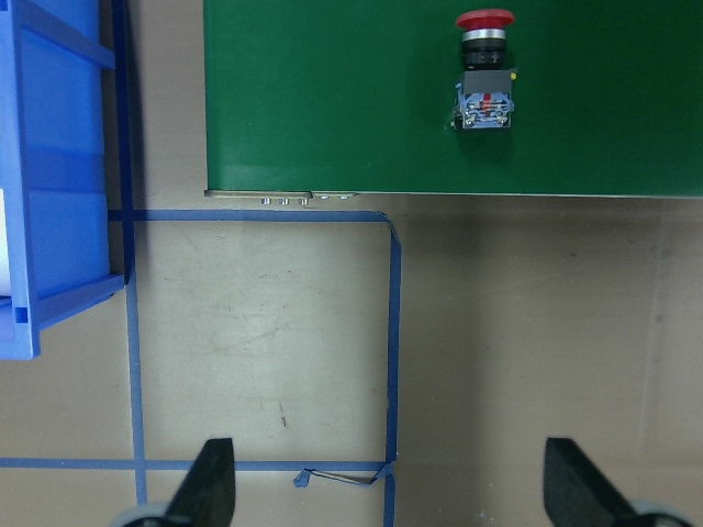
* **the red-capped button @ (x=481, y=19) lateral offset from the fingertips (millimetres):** 71 right
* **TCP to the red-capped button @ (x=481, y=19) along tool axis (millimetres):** 203
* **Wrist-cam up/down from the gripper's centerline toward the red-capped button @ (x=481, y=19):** up
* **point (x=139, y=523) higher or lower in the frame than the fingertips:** lower
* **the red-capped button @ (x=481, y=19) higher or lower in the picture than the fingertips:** higher
